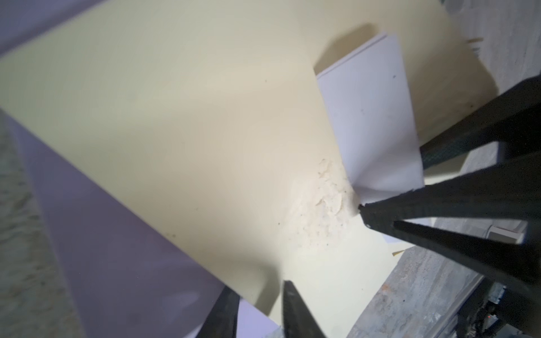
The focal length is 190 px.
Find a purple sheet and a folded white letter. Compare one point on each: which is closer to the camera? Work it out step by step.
Purple sheet: pixel (116, 249), depth: about 7.1 cm
Folded white letter: pixel (372, 117), depth: about 10.0 cm
Depths: 7.1 < 10.0
Closer: purple sheet
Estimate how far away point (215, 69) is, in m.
0.069
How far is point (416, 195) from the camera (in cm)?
8.7
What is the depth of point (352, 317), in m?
0.145
